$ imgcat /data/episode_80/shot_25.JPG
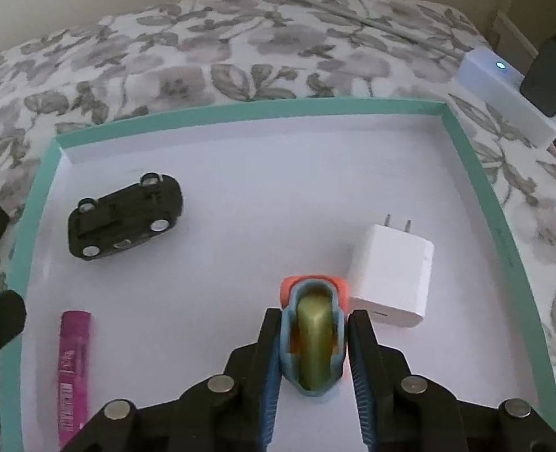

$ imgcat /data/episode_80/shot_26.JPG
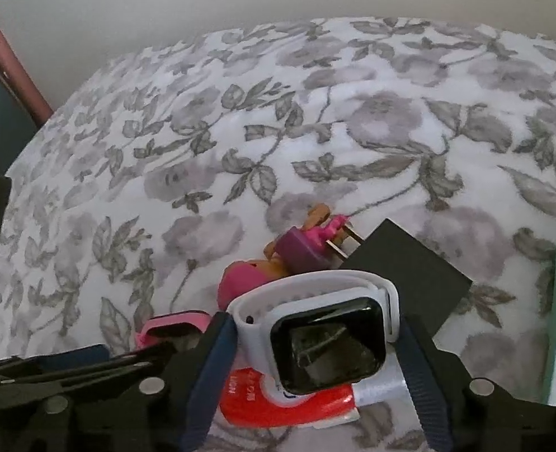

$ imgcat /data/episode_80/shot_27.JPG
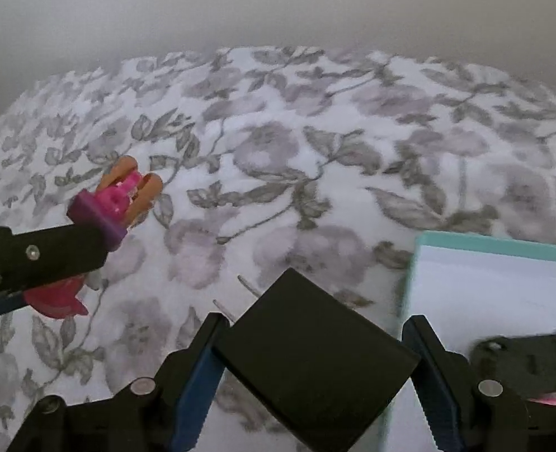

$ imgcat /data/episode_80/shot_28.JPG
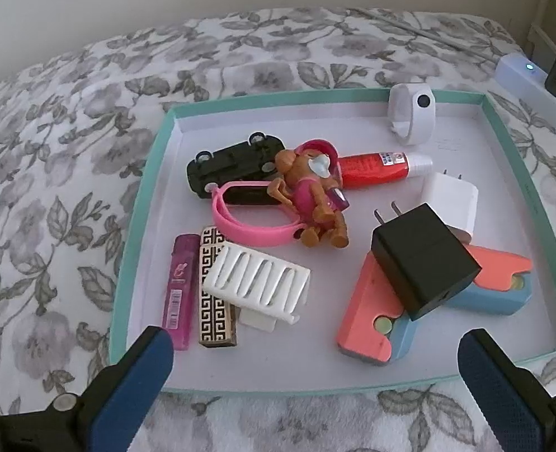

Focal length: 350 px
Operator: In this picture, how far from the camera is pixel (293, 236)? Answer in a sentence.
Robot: Relative to the camera, pixel (293, 236) sits at a depth of 8.6 inches.
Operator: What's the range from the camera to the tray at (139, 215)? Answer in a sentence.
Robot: The z-distance from the camera to the tray at (139, 215) is 9.2 inches.
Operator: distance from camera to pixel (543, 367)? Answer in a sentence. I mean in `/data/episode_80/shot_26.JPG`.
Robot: The photo places pixel (543, 367) at a depth of 4.5 inches.
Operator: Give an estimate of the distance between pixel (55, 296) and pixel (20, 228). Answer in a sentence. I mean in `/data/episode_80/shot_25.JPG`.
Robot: The straight-line distance between pixel (55, 296) and pixel (20, 228) is 1.9 inches.
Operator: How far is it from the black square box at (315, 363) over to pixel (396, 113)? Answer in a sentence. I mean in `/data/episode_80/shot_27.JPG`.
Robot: The black square box at (315, 363) and pixel (396, 113) sit about 10.2 inches from each other.
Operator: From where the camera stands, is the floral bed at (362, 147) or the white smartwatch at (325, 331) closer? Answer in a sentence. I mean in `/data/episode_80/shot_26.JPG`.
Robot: The floral bed at (362, 147) and the white smartwatch at (325, 331) differ in depth, and the closer of them is the white smartwatch.
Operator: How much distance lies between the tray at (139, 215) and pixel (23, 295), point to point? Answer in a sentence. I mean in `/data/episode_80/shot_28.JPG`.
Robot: The distance separating the tray at (139, 215) and pixel (23, 295) is roughly 5.7 inches.
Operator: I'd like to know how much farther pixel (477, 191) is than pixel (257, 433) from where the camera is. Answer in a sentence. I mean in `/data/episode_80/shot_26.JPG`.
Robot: Relative to the camera, pixel (477, 191) is deeper than pixel (257, 433) by 1.1 inches.
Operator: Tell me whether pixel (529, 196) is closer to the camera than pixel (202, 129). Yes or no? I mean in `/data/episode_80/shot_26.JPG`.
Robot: Yes
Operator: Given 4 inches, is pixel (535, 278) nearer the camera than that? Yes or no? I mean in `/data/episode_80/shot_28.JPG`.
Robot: No
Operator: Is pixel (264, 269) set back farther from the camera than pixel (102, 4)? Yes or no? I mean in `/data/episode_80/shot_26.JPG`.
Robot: No
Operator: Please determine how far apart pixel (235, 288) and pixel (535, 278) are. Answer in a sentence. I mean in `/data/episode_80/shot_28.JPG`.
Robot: The Euclidean distance from pixel (235, 288) to pixel (535, 278) measures 8.0 inches.
